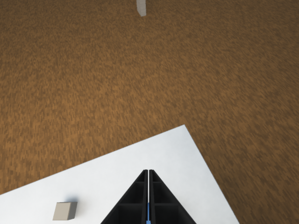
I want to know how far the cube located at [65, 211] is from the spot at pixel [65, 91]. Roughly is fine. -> approximately 4 ft
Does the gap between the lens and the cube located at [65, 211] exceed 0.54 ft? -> yes
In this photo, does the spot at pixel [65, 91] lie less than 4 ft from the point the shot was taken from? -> no
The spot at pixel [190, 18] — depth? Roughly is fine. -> approximately 6 ft
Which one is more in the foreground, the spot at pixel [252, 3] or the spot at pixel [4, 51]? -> the spot at pixel [4, 51]
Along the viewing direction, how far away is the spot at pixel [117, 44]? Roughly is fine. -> approximately 6 ft
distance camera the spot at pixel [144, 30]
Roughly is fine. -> approximately 6 ft
